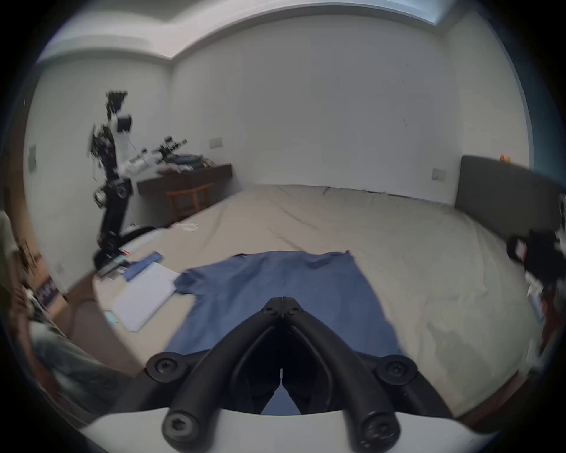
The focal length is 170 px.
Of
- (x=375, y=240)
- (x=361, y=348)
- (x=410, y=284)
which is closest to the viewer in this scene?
(x=361, y=348)

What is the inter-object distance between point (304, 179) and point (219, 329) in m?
1.37

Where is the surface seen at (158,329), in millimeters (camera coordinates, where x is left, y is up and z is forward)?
(266, -217, 246)

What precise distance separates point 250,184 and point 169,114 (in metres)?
1.50

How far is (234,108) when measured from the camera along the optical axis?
131.9 centimetres

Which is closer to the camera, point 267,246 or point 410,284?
point 410,284

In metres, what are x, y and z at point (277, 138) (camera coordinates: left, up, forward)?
(0.053, 0.794, 1.357)

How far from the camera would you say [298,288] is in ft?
1.24

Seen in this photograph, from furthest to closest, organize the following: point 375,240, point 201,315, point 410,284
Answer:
point 375,240, point 410,284, point 201,315

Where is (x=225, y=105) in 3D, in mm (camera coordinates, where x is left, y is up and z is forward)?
(571, 1217, 1322)

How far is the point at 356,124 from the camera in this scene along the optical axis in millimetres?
1116

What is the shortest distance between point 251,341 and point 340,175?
146.0 centimetres

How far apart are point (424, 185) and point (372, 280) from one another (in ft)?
4.49

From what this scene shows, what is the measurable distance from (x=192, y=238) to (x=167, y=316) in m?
0.38

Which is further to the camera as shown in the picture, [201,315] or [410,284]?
[410,284]

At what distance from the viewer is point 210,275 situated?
0.40 meters

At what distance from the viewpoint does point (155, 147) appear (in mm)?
1490

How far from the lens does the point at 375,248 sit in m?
0.50

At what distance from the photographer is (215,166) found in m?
1.42

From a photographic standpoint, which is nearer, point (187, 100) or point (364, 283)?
point (364, 283)

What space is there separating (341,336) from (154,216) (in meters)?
2.13

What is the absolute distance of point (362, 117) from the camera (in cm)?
107.4

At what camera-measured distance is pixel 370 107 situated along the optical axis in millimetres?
1011
